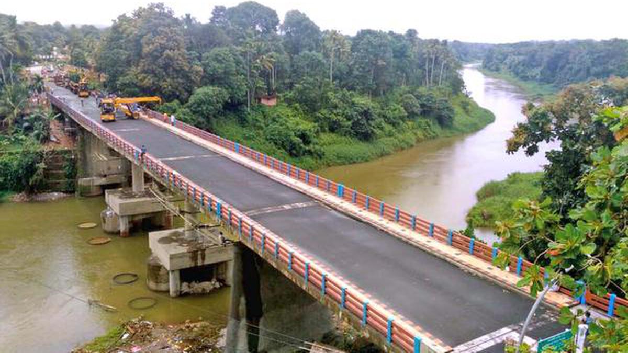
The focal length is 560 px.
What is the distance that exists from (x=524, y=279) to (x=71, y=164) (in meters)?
46.5

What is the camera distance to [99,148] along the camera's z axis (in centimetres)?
4394

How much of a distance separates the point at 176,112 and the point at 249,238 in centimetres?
3359

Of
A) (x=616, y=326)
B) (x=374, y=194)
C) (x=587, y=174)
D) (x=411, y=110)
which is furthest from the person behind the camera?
(x=411, y=110)

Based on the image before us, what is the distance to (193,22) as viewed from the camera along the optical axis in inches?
2741

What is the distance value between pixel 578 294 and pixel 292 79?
66447 millimetres

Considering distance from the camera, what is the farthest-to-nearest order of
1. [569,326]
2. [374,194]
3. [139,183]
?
[374,194]
[139,183]
[569,326]

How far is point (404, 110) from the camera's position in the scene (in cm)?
7456

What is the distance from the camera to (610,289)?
16.5 metres

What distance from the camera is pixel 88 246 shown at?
3312 centimetres

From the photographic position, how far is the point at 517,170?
56.5 m

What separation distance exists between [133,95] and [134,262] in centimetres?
2476

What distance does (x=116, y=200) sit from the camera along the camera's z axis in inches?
1341

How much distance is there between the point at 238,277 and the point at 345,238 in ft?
14.5

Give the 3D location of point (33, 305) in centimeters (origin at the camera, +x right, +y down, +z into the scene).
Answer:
(-1261, 579, 2533)

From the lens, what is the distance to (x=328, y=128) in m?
62.2

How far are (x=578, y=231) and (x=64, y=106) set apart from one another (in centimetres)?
5131

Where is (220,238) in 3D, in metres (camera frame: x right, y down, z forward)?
(-4.50, 2.98, 27.12)

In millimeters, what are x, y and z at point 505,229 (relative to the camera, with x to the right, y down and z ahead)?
(2166, 604, 6375)

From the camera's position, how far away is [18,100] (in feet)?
180

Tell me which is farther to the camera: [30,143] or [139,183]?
[30,143]

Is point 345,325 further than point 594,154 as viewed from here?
Yes
